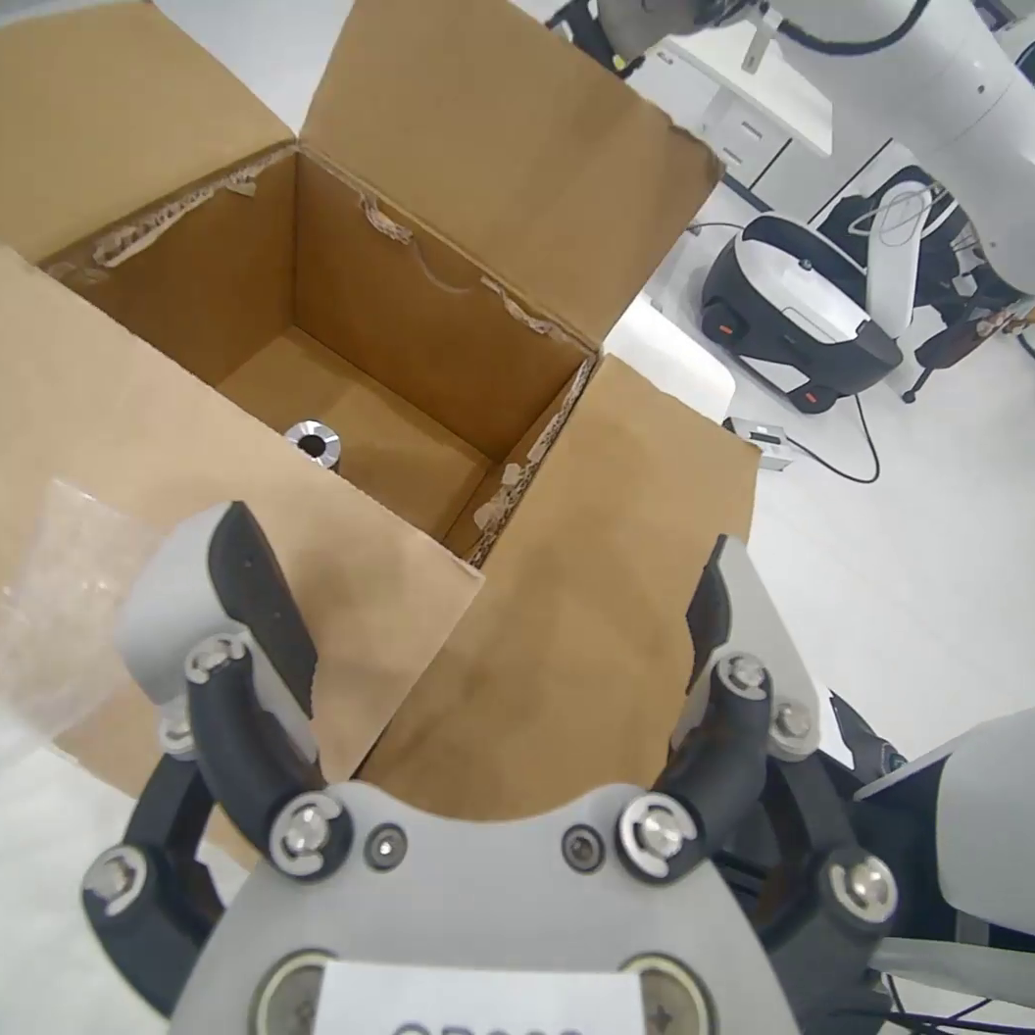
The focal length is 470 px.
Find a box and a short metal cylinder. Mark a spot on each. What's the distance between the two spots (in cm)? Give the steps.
Box: at (419, 274), depth ≈ 30.7 cm
Short metal cylinder: at (315, 432), depth ≈ 31.7 cm
Gap across the image ≈ 12.6 cm
Depth gap = 31.7 − 30.7 = 1.0 cm
Distance = √(gap across the image² + depth gap²) = √(12.6² + 1.0²) = 12.6 cm
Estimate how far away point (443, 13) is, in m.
0.24
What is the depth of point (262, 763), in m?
0.06
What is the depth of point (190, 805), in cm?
7.2
